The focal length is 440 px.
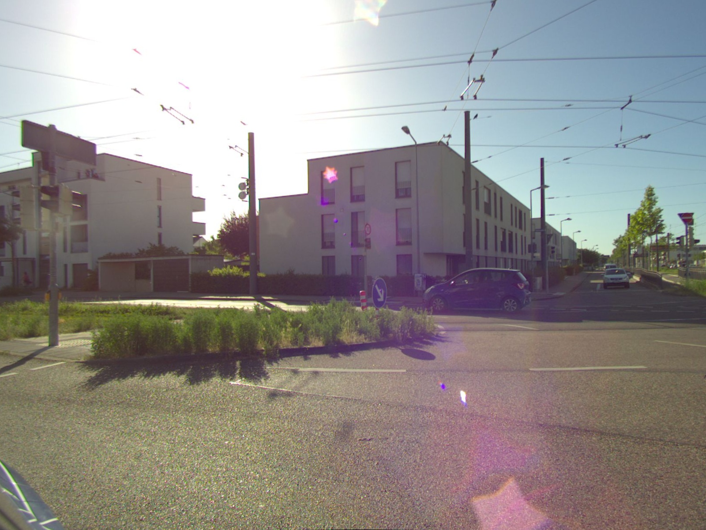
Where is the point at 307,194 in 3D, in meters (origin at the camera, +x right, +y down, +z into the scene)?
(-3.19, -4.78, 30.73)

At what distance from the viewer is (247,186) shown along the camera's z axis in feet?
91.2

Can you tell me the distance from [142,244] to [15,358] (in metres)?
40.7

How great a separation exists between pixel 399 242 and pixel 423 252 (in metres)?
1.78

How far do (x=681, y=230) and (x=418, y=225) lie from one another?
15.4 meters

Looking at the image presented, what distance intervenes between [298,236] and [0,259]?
3640 cm

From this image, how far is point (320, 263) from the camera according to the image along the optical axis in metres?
30.3

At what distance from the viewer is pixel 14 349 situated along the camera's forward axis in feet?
29.2

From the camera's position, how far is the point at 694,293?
21.2m

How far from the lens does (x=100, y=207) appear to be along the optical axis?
41440 mm

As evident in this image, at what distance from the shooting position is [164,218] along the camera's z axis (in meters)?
48.0

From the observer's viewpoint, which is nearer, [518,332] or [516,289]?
[518,332]

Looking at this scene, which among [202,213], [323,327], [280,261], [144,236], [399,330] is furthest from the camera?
[202,213]

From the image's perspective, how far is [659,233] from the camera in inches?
1985

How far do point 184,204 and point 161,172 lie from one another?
428cm

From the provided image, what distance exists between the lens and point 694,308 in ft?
49.4

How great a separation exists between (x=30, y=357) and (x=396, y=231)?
869 inches

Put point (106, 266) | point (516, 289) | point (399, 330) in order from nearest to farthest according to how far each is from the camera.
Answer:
point (399, 330), point (516, 289), point (106, 266)

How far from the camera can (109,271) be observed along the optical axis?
36.6 m

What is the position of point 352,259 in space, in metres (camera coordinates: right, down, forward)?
(-0.04, -0.38, 29.28)

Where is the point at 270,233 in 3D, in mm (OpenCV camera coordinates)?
(-6012, -2206, 32095)

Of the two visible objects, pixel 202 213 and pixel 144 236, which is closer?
pixel 144 236

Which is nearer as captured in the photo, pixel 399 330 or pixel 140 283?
pixel 399 330
